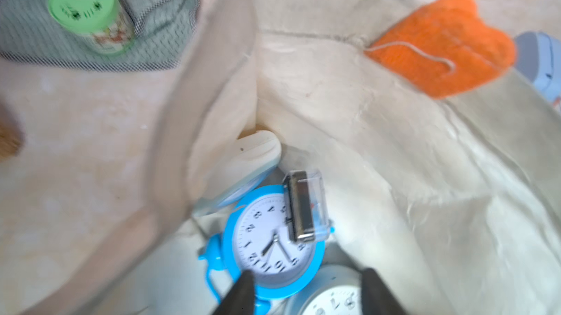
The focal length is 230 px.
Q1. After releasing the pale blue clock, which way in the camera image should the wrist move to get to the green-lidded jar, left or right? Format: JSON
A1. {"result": "left"}

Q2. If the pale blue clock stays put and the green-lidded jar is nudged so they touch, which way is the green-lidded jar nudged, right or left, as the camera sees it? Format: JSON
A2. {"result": "right"}

